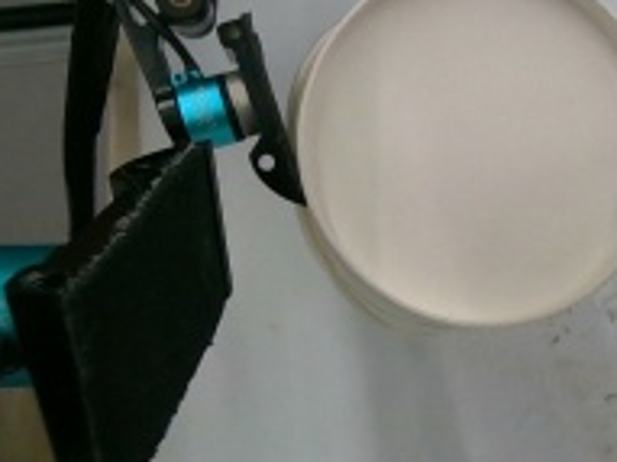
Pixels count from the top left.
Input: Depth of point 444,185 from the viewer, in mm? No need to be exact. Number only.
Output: 137
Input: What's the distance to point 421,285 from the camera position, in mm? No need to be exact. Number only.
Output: 134
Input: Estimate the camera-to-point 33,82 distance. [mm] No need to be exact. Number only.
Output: 1353
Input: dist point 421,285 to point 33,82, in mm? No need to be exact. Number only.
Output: 1347
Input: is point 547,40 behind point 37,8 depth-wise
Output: no
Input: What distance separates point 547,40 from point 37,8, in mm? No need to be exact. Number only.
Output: 1505
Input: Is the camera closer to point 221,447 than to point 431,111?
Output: no
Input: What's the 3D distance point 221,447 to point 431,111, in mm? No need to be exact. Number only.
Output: 148
